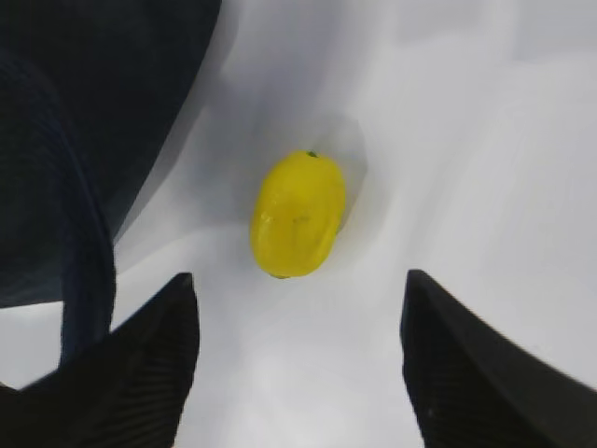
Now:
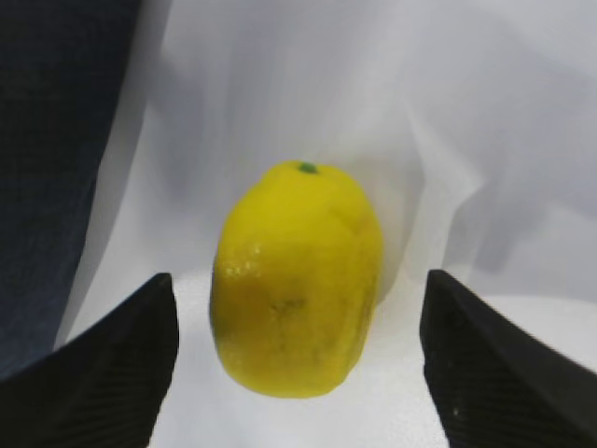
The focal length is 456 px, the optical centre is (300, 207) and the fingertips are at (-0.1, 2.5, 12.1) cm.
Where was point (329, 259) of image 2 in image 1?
[324, 199]
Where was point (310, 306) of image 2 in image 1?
[311, 221]
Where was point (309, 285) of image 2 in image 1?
[312, 211]
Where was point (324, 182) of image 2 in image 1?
[322, 163]
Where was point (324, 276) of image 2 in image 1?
[320, 208]
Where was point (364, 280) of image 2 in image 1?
[337, 211]
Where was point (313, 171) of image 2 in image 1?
[316, 156]
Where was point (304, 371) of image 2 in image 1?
[302, 256]
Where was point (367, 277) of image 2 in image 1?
[339, 211]
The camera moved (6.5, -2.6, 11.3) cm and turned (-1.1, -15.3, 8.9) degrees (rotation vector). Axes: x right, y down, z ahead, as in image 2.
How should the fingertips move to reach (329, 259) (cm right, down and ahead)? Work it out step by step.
Same point in image 1: (324, 199)
Lens distortion: small
Corrected for the turn = (324, 199) rotated by (1.1, 15.3, -8.9) degrees = (448, 176)
Parallax in x = 448 − 329 = 119 px
Pixels from centre = 448 − 300 = 148 px
Depth = (focal length × move right − pixels from centre × move ahead) / parallax = (456 × 6.5 − 148 × 11.3) / 119 = (2964 − 1672.4) / 119 = 1291.6 / 119 = 10.9 cm
Right of the camera = (x − centre x) × depth / focal length = (329 − 300) × 10.9 / 456 = 0.7 cm
Down from the camera = (y − centre y) × depth / focal length = (259 − 207) × 10.9 / 456 = 1.2 cm
Offset = (right, down, depth) − fingertips = (0.7, 1.2, 10.9) − (-0.1, 2.5, 12.1) = (0.8, -1.3, -1.2) cm
If I closed now, would that point be between the fingertips? maybe
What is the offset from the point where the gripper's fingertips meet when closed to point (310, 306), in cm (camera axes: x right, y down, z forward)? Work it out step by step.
Same point in image 1: (311, 221)
Lens distortion: small
Corrected for the turn = (311, 221) rotated by (1.1, 15.3, -8.9) degrees = (438, 201)
Parallax in x = 438 − 310 = 128 px
Pixels from centre = 438 − 300 = 138 px
Depth = (focal length × move right − pixels from centre × move ahead) / parallax = (456 × 6.5 − 138 × 11.3) / 128 = (2964 − 1559.4) / 128 = 1404.6 / 128 = 11.0 cm
Right of the camera = (x − centre x) × depth / focal length = (310 − 300) × 11.0 / 456 = 0.2 cm
Down from the camera = (y − centre y) × depth / focal length = (306 − 207) × 11.0 / 456 = 2.4 cm
Offset = (right, down, depth) − fingertips = (0.2, 2.4, 11.0) − (-0.1, 2.5, 12.1) = (0.3, -0.1, -1.1) cm
If I closed now, would that point be between the fingertips? yes
